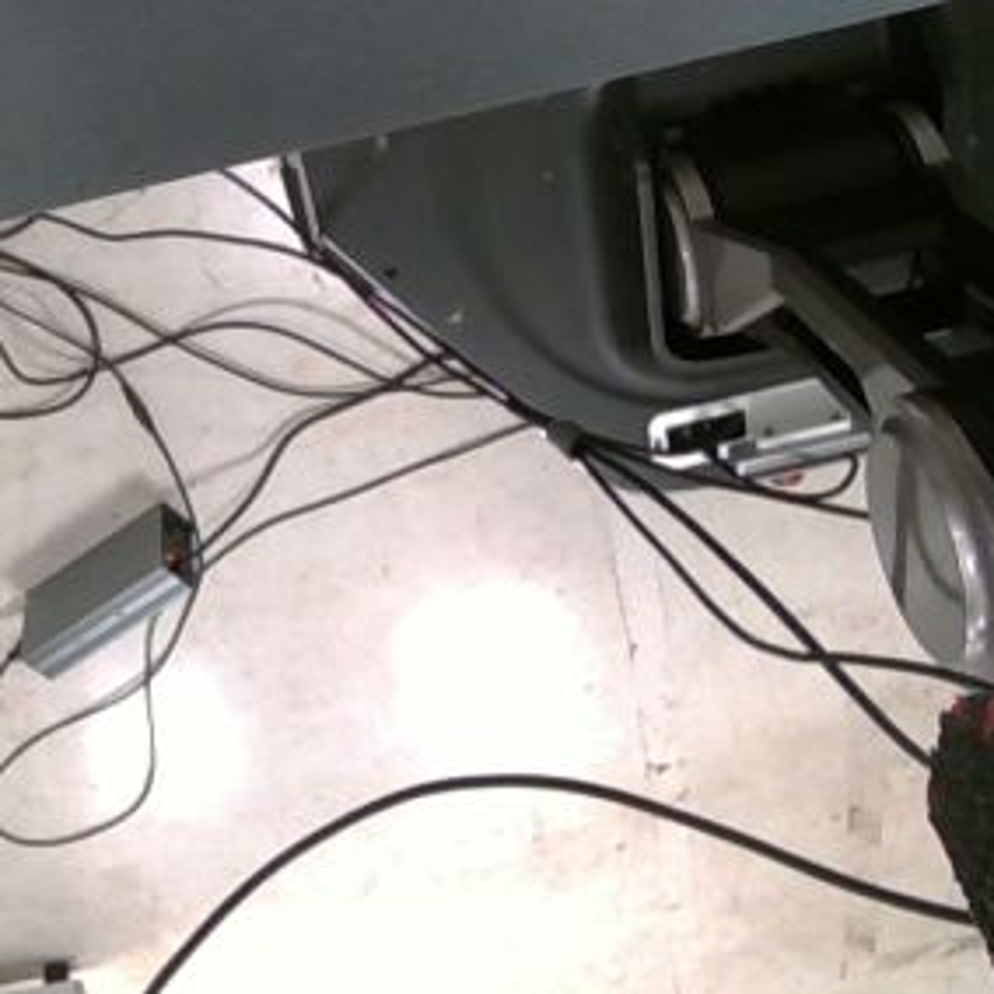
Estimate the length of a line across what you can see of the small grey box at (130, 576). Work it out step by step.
True size ~ 23.3 cm
Edge pixels: (21, 652), (192, 535)
Size in the image = sqrt((192 - 21)**2 + (652 - 535)**2) = 207 px
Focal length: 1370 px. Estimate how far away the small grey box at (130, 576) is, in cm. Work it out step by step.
Depth = focal length * true size / size in the image = 1370 * 23.3 / 207 = 154.2 cm
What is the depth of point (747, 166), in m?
0.89
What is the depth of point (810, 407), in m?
1.07
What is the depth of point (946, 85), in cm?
89.5
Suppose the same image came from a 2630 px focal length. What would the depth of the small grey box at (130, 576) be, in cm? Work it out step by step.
Depth = focal length * true size / size in the image = 2630 * 23.3 / 207 = 296.0 cm
